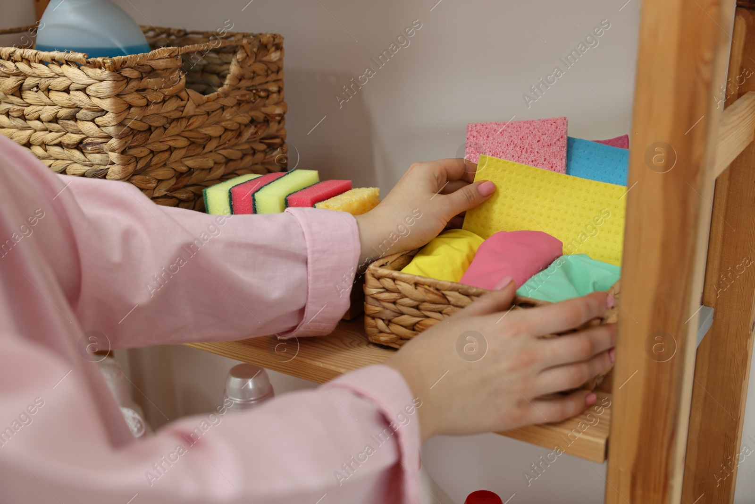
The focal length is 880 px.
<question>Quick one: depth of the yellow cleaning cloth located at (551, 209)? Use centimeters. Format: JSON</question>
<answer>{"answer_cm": 76.5}</answer>
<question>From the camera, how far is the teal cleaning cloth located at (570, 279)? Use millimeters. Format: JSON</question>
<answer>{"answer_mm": 698}</answer>
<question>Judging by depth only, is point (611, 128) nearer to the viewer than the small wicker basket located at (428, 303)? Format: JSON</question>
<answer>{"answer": false}</answer>
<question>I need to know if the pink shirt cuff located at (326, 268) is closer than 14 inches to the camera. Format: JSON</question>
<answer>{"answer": false}</answer>
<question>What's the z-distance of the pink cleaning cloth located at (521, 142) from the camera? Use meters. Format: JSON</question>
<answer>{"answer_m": 0.795}</answer>
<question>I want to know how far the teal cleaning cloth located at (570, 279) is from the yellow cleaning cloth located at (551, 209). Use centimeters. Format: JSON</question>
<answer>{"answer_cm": 8.9}</answer>
